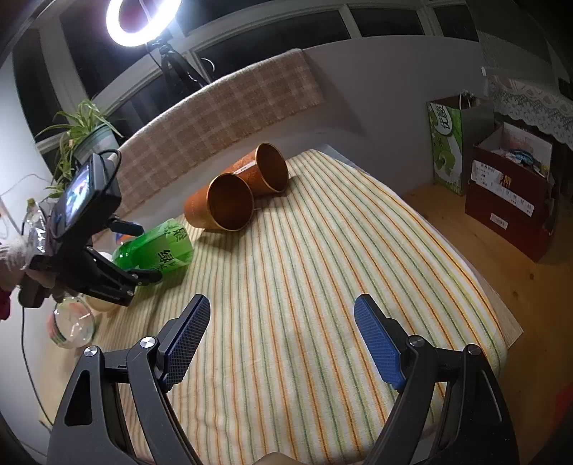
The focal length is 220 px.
- What is the depth value of the point at (419, 126)?
- around 43.4 cm
- Distance from camera to the point at (163, 250) minus distance to the point at (388, 324): what is it?
- around 15.2 cm
- For this image, is the point at (383, 196) less than 10 cm away from the camera? Answer yes or no.
- no
- I want to know how far the point at (419, 126) is from the point at (205, 253).
- around 56.9 cm
- Does the point at (289, 293) fall at a range of less than 30 cm from the camera? Answer yes or no.
- yes
- Need depth of the point at (184, 235) from the camera.
- around 24.9 cm
